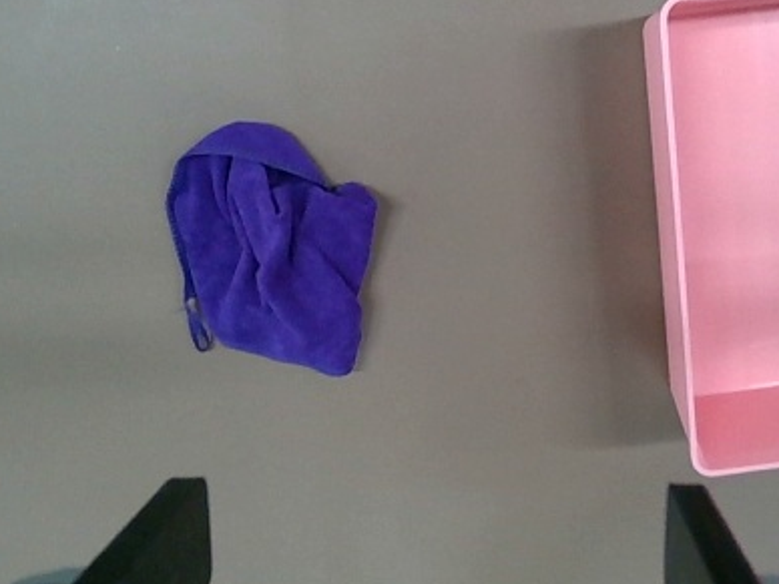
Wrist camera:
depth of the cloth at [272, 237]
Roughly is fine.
55 cm.

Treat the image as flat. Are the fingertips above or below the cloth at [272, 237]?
Below.

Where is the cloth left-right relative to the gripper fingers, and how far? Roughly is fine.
14 cm to the left.

